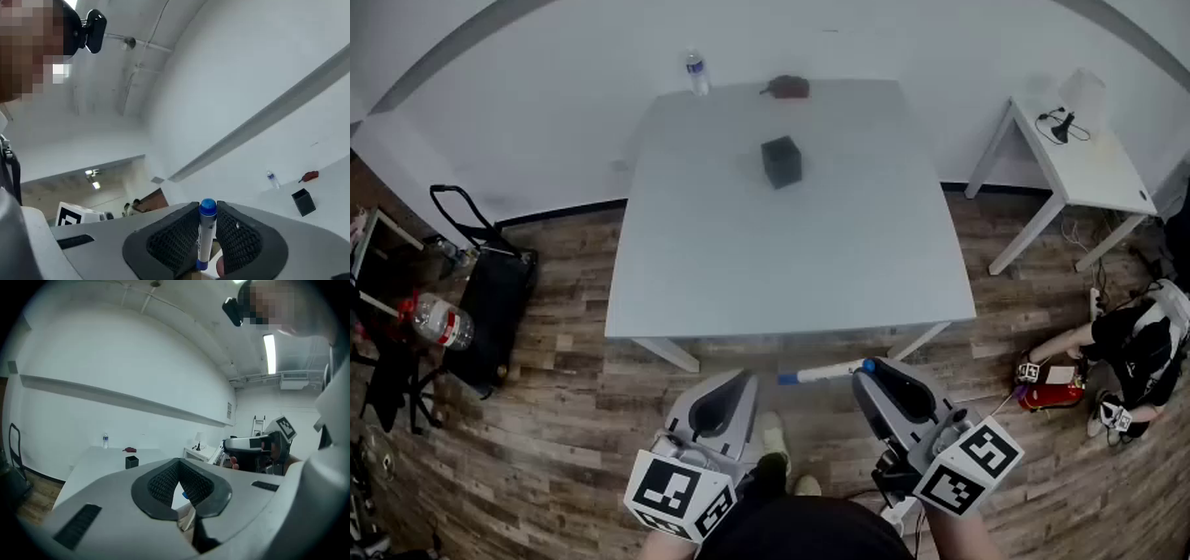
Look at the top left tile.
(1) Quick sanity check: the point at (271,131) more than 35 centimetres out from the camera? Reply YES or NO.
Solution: YES
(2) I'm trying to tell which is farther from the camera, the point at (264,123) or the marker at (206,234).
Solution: The point at (264,123) lies farther out.
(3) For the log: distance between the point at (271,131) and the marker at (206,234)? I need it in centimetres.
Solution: Somewhere around 109.0 centimetres.
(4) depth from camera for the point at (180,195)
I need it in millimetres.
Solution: That's 2010 millimetres.
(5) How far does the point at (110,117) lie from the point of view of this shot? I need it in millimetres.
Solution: The point at (110,117) sits about 2268 millimetres away.
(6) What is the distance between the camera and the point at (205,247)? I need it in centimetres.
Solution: Looks like 10.5 centimetres.
